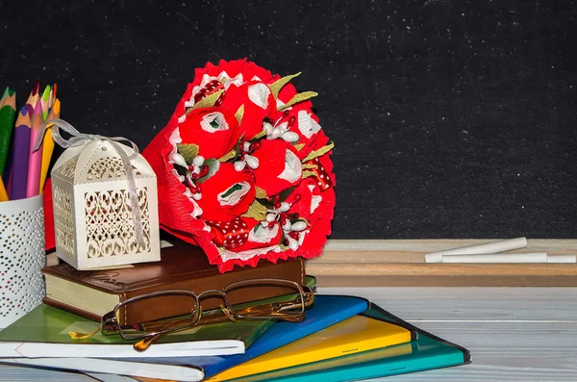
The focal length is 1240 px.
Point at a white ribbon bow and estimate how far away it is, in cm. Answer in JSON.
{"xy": [95, 138], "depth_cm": 82.4}
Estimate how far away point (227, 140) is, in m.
0.805
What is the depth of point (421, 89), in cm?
100.6
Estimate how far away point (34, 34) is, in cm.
99.3
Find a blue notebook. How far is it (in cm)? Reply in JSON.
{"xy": [267, 341], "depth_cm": 75.8}
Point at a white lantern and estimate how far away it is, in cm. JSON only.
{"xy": [103, 204], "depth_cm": 81.5}
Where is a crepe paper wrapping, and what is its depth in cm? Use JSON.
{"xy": [244, 167], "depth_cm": 83.2}
